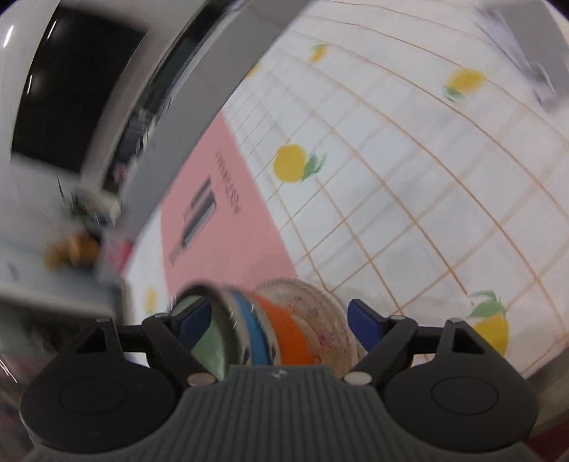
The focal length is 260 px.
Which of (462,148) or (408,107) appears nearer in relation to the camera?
(462,148)

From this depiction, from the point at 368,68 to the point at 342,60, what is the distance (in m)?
0.051

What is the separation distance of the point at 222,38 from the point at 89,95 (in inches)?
35.71

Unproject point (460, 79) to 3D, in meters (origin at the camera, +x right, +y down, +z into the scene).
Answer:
(0.163, -0.145, 0.168)

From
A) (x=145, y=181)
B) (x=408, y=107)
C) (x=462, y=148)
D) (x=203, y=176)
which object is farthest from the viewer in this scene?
(x=145, y=181)

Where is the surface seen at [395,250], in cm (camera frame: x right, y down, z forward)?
(8.9, 0.8, 19.5)

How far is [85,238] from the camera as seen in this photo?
1.979 m

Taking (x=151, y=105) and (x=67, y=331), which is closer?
(x=151, y=105)

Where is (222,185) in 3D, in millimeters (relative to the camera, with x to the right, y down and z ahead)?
(-91, -84, 402)

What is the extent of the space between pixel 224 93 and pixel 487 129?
1589mm

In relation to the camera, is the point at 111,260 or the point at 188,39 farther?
the point at 111,260

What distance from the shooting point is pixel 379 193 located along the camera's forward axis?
21.4 cm

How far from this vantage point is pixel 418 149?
0.195 m

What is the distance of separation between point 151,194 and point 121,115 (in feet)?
2.100

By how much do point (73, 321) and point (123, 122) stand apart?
6.763ft

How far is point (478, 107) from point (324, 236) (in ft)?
0.615

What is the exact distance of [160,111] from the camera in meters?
1.453

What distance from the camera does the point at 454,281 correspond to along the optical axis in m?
0.155

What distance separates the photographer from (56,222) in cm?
176.6

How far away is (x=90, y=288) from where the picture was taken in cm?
224.3

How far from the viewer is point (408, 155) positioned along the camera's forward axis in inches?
7.87

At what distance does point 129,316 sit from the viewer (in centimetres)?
61.5

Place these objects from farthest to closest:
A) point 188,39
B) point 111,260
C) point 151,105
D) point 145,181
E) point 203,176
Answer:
point 111,260, point 145,181, point 151,105, point 188,39, point 203,176
